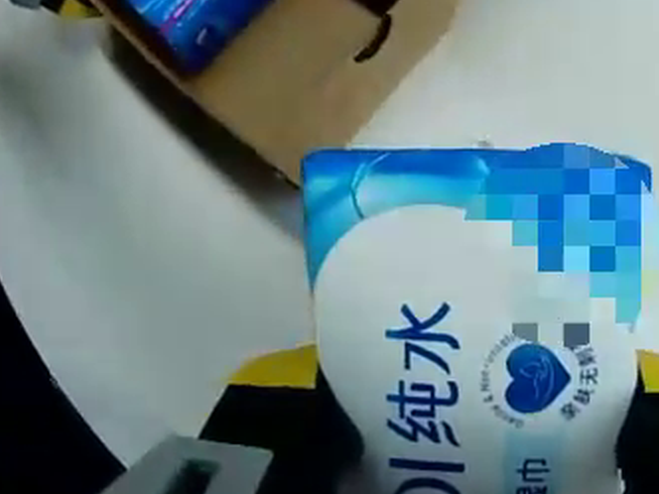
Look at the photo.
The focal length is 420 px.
Operator: How far apart are pixel (191, 183) and pixel (499, 282) in real space, point to point, in meters? No need to be exact. Format: JSON
Robot: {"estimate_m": 0.26}
Operator: Please report the distance between the lens and pixel (263, 74). I need it in meters. No need to be exact. Format: JSON
Robot: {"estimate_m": 0.29}
Operator: How far back from pixel (374, 463) is pixel (209, 38) along the optical axis, in meters? No need to be exact. Format: JSON
Robot: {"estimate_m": 0.18}
Operator: Tell me whether pixel (239, 159) is closer to the camera than pixel (499, 282). Format: JSON
Robot: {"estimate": false}
Operator: How far away does pixel (191, 183) sit from the point where this was shot, in meters? No need to be exact. Format: JSON
Robot: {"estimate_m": 0.29}
Operator: Find the depth of pixel (656, 34). I need it in meters. No need to be exact. Format: JSON
Robot: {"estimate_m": 0.24}
